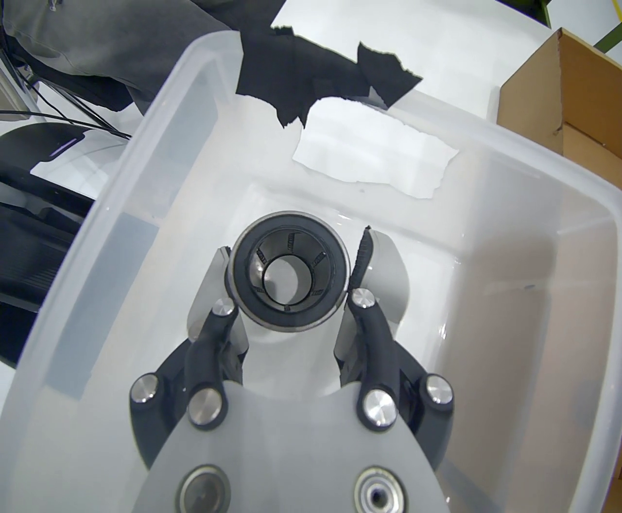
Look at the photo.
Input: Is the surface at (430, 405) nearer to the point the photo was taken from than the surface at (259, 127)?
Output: Yep
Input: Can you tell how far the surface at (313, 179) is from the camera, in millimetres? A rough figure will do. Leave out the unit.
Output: 156
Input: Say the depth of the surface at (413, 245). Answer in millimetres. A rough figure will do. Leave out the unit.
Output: 176
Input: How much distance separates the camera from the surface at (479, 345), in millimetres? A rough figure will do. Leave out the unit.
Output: 135
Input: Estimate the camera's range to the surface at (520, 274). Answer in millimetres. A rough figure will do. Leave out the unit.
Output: 124
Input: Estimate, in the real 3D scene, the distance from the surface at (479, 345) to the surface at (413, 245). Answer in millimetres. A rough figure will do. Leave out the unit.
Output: 77
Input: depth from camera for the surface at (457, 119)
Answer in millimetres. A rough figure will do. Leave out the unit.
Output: 83
